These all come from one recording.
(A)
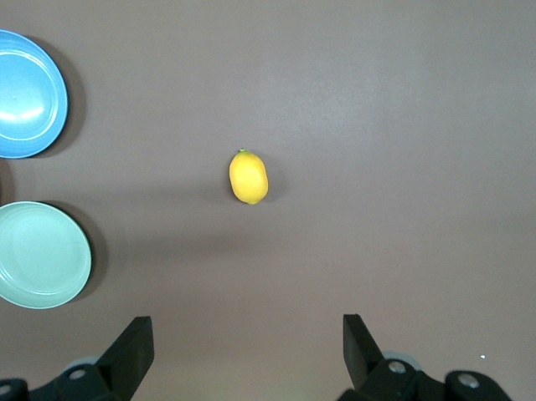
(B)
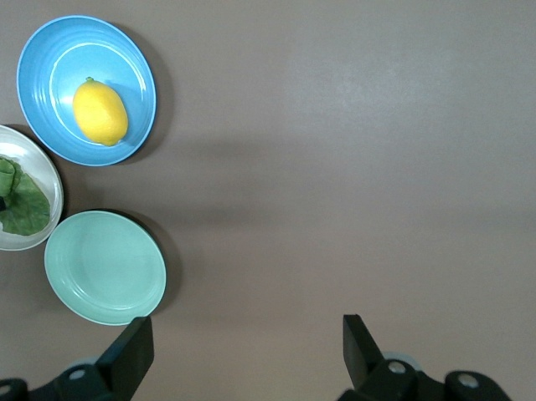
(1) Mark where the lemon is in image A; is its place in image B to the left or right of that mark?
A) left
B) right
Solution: A)
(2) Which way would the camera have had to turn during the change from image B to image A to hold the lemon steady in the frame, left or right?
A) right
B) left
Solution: A)
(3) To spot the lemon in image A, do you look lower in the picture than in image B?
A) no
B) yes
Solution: B)
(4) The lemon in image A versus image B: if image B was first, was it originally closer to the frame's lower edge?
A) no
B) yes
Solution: A)
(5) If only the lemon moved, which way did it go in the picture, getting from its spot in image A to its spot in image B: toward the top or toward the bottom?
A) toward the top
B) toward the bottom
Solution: A)
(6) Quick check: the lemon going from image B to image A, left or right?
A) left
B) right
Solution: B)
